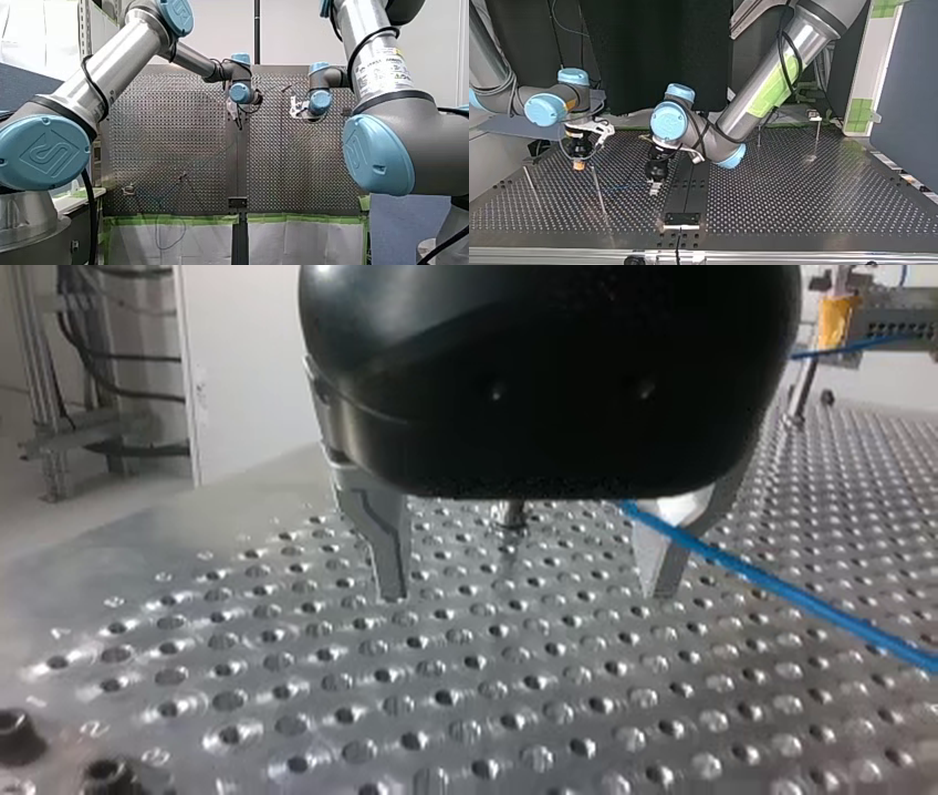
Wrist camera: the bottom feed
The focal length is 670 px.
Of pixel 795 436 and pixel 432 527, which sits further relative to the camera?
pixel 795 436

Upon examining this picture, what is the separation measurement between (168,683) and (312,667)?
0.04 metres

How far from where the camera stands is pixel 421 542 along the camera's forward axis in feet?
0.92

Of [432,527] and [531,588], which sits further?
[432,527]

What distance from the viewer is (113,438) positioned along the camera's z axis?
1.94 meters

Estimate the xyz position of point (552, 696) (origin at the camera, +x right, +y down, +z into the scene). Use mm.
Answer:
(22, 42, 195)

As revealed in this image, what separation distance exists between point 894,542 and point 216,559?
314mm

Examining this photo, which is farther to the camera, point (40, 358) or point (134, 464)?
point (134, 464)

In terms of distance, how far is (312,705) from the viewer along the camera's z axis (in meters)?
0.18

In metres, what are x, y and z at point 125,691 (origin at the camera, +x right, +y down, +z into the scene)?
(-0.093, 0.038, 0.179)

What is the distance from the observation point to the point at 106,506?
5.890ft

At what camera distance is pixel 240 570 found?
0.24 meters

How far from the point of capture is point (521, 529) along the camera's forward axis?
0.30 metres

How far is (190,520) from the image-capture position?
0.28 meters

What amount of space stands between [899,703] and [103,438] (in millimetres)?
2079

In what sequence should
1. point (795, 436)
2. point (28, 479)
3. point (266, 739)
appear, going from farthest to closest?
1. point (28, 479)
2. point (795, 436)
3. point (266, 739)

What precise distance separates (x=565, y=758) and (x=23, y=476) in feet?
7.27

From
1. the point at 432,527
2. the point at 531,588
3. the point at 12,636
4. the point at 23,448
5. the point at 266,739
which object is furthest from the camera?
the point at 23,448

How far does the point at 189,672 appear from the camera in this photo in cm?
18.9

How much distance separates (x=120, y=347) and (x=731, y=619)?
2.06 meters

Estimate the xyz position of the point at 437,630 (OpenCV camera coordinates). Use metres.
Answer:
(-0.013, 0.026, 0.220)

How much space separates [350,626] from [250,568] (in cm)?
5.3

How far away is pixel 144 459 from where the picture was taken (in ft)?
6.44
